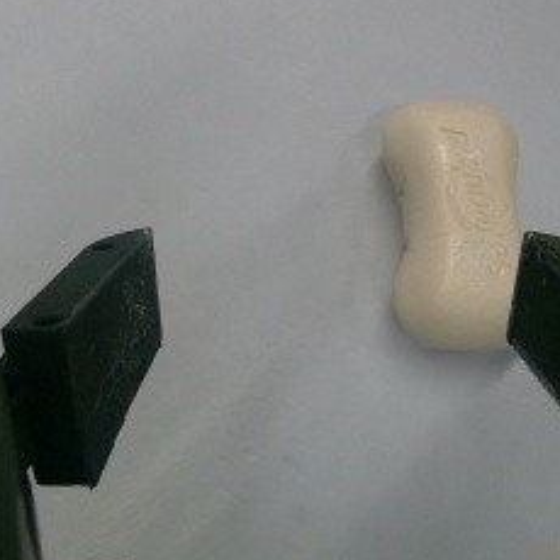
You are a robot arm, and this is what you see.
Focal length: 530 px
To grasp the soap bar seen at (451,140), what opening width is needed, in centimetres?
3.7 centimetres
how long is the soap bar seen at (451,140)
(in centimetres)
8.7 centimetres
